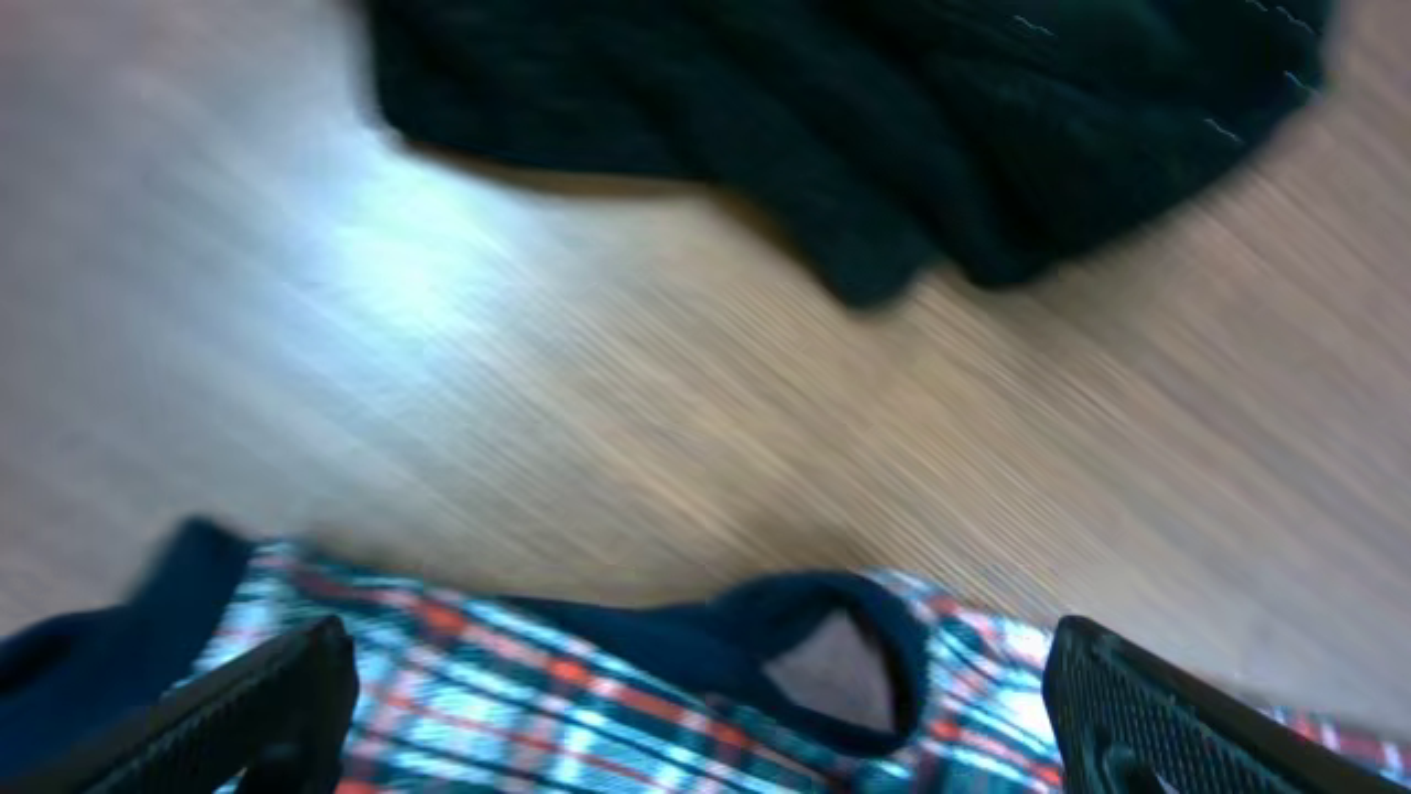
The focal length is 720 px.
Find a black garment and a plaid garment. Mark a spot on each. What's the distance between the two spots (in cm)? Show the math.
Black garment: pixel (977, 131), depth ≈ 18.3 cm
Plaid garment: pixel (501, 706), depth ≈ 19.4 cm
Offset in the image plane ≈ 19.8 cm
Depth offset = 19.4 − 18.3 = 1.1 cm
Total distance = √(offset in the image plane² + depth offset²) = √(19.8² + 1.1²) = 19.8 cm
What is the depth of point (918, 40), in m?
0.18
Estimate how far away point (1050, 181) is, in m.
0.18
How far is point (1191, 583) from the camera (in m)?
0.25
